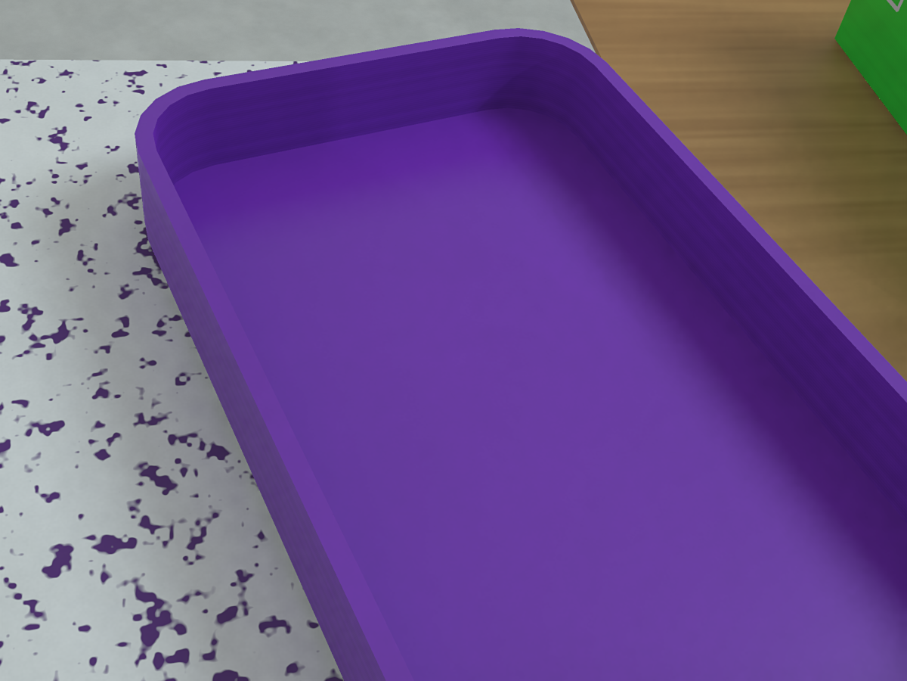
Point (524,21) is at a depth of 151.6 centimetres.
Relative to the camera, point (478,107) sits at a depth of 31.0 centimetres.
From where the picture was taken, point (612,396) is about 24.6 centimetres away.
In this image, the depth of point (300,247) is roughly 26.6 centimetres.
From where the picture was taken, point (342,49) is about 141.7 centimetres away.
